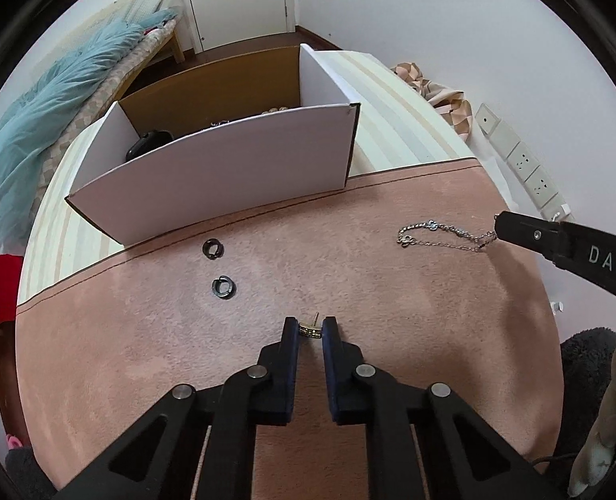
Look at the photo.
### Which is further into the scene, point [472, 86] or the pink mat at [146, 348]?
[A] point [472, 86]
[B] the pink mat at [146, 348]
[A]

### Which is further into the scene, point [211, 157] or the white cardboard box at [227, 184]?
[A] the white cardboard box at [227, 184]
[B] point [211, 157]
[A]

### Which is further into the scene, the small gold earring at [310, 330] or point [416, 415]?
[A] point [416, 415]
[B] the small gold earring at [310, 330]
[B]

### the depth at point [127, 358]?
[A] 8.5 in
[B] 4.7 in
[B]

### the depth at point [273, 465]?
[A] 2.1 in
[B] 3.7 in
[B]

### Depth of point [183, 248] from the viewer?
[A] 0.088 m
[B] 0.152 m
[B]

